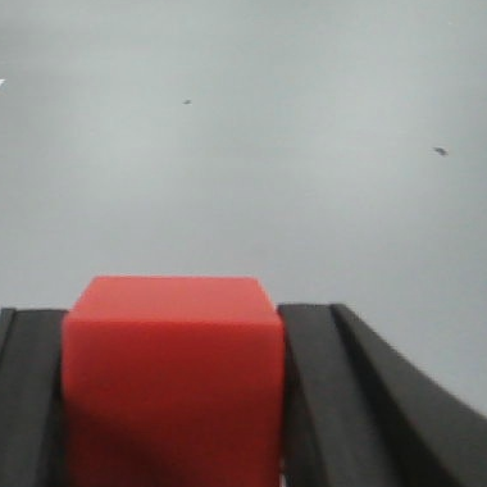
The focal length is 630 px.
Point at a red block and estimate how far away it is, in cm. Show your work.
Position in the image: (173, 359)
Edges: (63, 391), (282, 391)
Apparent size = 282 − 63 = 219 px
Physical size ≈ 3.5 cm
Depth = focal length × physical size / apparent size = 630 × 3.5 / 219 = 10.1 cm
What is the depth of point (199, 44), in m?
2.151
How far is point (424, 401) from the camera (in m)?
0.087
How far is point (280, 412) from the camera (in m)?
0.103
